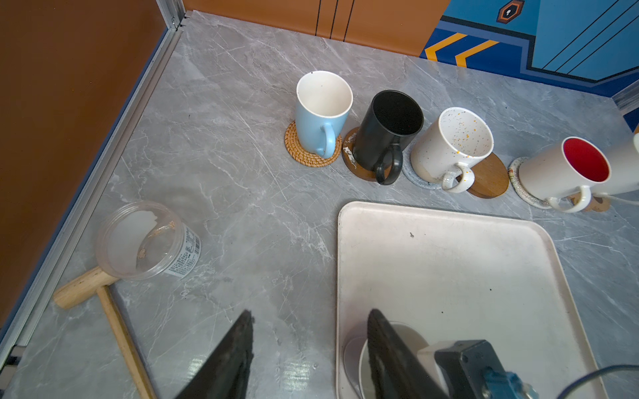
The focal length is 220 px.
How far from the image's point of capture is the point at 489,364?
0.154 meters

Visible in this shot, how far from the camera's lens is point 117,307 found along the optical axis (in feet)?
0.928

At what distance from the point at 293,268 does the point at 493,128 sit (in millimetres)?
524

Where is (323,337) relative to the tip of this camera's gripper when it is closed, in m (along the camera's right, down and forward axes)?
(0.017, 0.128, 0.206)

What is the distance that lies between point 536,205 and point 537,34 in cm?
39.3

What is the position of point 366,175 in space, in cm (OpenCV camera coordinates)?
(9.7, -3.4, 39.6)

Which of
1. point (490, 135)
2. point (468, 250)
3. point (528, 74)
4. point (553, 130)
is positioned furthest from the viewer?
point (528, 74)

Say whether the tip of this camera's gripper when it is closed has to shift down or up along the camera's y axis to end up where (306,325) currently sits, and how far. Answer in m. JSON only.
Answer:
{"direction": "down", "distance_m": 0.114}

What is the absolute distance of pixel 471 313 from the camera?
33.5 centimetres

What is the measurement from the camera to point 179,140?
0.385 metres

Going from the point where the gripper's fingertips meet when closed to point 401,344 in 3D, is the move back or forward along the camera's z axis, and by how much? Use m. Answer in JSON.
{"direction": "back", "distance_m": 0.022}

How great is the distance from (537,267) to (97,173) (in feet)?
2.433

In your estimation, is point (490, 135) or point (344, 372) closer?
point (344, 372)

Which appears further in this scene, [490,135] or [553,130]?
[553,130]

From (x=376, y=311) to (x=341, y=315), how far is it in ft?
0.802

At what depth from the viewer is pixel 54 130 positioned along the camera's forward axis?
1.041 ft

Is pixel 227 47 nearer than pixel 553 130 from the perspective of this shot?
Yes

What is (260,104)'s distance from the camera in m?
0.437

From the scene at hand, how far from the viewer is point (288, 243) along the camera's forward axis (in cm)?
34.2

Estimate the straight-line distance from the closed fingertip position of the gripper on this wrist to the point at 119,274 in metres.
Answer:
0.235

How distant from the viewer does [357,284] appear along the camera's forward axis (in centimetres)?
32.9

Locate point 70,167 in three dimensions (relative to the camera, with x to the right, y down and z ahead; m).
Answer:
(-0.370, -0.040, 0.343)

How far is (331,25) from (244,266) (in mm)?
551

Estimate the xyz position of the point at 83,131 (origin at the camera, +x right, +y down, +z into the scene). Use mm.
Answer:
(-367, -96, 359)

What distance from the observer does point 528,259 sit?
0.380 meters

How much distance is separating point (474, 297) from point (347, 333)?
0.209 metres

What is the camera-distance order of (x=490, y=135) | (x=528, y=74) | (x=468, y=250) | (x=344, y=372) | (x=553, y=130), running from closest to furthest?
(x=344, y=372) → (x=490, y=135) → (x=468, y=250) → (x=553, y=130) → (x=528, y=74)
